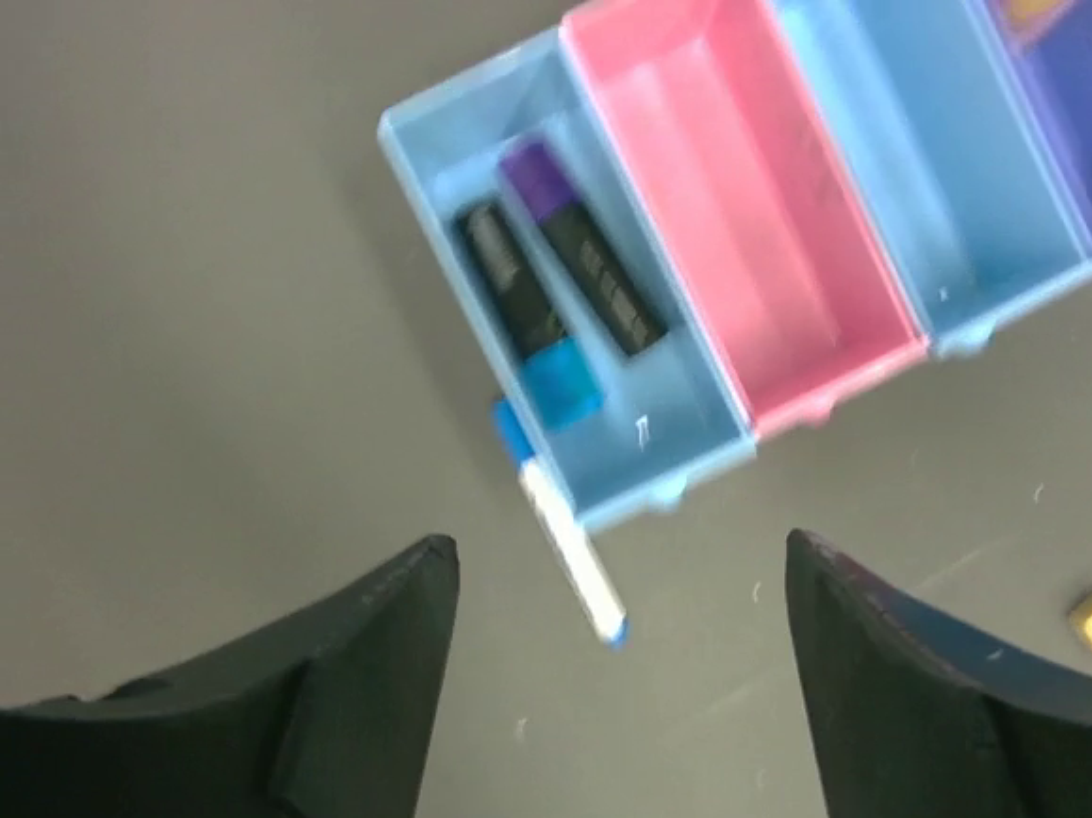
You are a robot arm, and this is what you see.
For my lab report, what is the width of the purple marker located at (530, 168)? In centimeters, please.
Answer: 2.1 cm
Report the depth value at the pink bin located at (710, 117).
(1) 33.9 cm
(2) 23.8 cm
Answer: (1) 33.9 cm
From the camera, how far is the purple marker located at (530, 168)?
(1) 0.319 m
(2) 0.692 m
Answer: (1) 0.319 m
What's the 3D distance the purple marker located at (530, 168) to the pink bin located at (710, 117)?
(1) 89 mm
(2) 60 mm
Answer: (1) 89 mm
